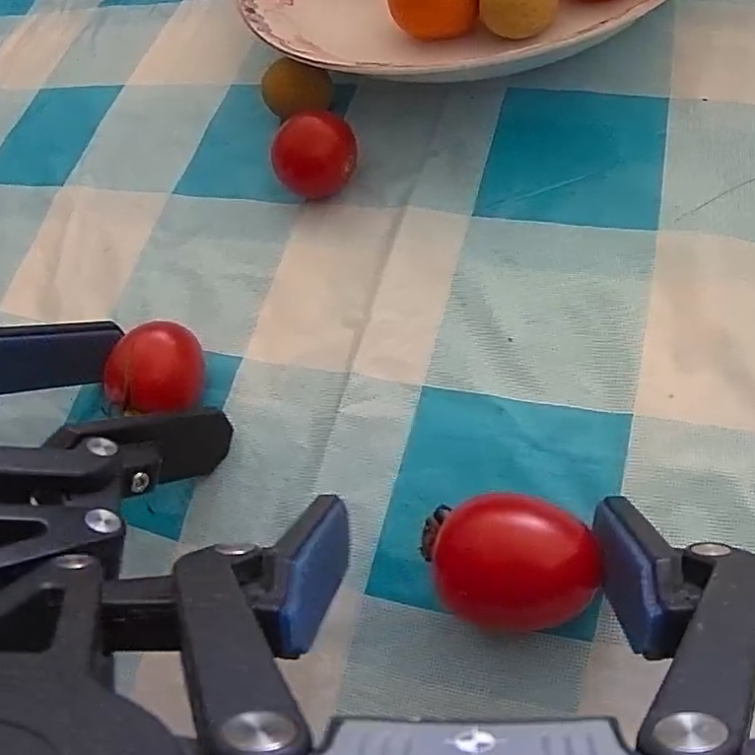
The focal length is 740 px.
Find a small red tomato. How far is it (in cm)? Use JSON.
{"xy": [517, 564], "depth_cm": 12.5}
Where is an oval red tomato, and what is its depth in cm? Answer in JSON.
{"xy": [157, 364], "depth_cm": 18.4}
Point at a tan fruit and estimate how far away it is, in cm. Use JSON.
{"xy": [517, 3], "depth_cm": 22.5}
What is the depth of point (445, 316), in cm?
20.2
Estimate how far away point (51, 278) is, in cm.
23.4
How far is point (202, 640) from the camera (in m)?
0.071
